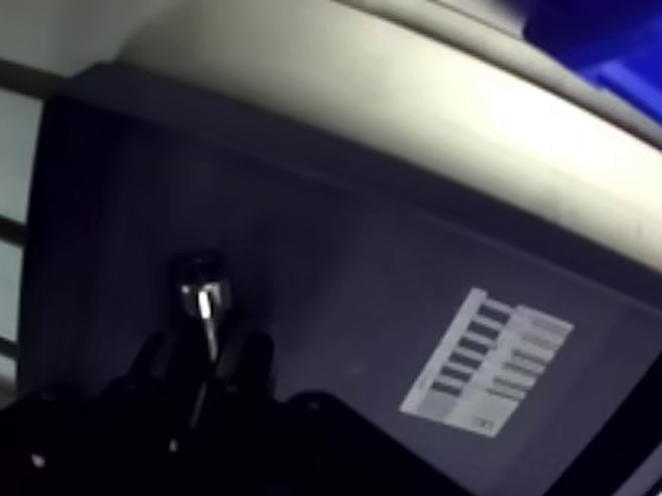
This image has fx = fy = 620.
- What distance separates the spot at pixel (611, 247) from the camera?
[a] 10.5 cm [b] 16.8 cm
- b
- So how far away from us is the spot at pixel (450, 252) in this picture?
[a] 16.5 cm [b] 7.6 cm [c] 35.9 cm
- a
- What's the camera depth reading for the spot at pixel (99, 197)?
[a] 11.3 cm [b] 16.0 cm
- b
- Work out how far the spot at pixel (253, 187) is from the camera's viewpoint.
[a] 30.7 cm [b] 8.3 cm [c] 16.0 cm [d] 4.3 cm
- c
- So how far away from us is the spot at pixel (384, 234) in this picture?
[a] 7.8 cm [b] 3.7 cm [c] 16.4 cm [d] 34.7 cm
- c
